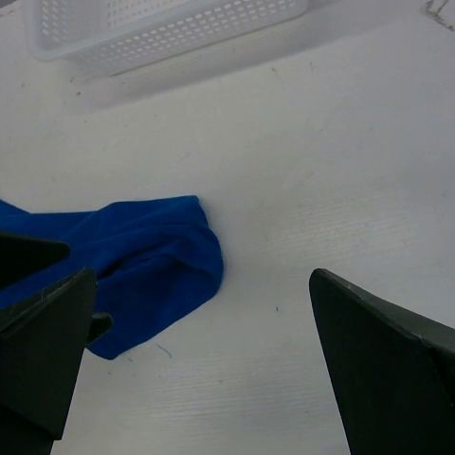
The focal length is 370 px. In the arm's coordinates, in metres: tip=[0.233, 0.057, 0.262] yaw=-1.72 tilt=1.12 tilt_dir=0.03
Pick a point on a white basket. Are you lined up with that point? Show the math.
White basket: pixel (113, 37)
Where the gripper would land, going straight down: (288, 299)
Offset right in the picture ~ -0.150 m
Offset up in the picture ~ 0.262 m
Picture right, in the arm's axes = (cos(yaw), sin(yaw)) = (cos(-1.72), sin(-1.72)) = (-0.149, -0.989)
Picture up, in the arm's axes = (-sin(yaw), cos(yaw)) = (0.989, -0.149)
Move = offset right * picture right + offset up * picture up = -0.150 * (-0.149, -0.989) + 0.262 * (0.989, -0.149) = (0.281, 0.109) m
New position = tip + move = (0.233, 0.057) + (0.281, 0.109) = (0.514, 0.166) m
Distance to move = sqrt(0.281**2 + 0.109**2) = 0.301 m
Lined up (within 0.02 m)? 0.301 >= 0.02, so no
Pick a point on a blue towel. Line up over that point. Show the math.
Blue towel: pixel (153, 251)
Where the gripper would land, going straight down: (288, 299)
Offset right in the picture ~ -0.136 m
Offset up in the picture ~ 0.051 m
Picture right, in the arm's axes = (cos(yaw), sin(yaw)) = (cos(-1.72), sin(-1.72)) = (-0.149, -0.989)
Picture up, in the arm's axes = (-sin(yaw), cos(yaw)) = (0.989, -0.149)
Move = offset right * picture right + offset up * picture up = -0.136 * (-0.149, -0.989) + 0.051 * (0.989, -0.149) = (0.071, 0.127) m
New position = tip + move = (0.233, 0.057) + (0.071, 0.127) = (0.304, 0.184) m
Distance to move = sqrt(0.071**2 + 0.127**2) = 0.145 m
Already lined up (within 0.02 m)? 0.145 >= 0.02, so no
